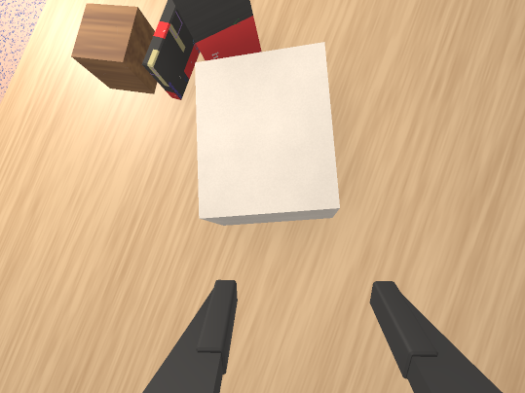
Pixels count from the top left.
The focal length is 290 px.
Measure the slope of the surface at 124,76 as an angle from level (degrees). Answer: 90
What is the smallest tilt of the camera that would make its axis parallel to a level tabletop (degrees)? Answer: 76
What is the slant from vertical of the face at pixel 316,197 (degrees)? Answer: 90
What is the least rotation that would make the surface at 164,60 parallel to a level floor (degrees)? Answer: 90
